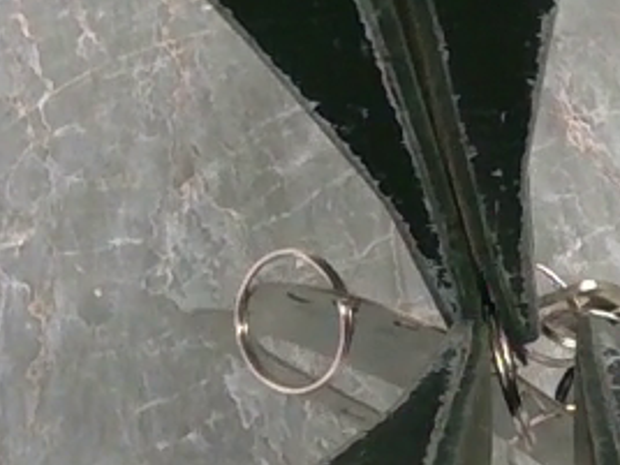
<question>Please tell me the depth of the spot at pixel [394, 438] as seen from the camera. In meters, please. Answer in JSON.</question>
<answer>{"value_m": 0.102}</answer>
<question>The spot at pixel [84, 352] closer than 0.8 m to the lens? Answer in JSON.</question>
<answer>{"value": true}</answer>
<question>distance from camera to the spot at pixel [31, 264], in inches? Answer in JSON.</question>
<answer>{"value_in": 15.5}</answer>
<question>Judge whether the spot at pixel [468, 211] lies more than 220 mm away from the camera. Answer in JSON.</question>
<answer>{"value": false}</answer>
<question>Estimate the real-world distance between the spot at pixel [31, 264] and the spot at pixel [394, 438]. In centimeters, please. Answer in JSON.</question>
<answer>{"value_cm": 31.0}</answer>
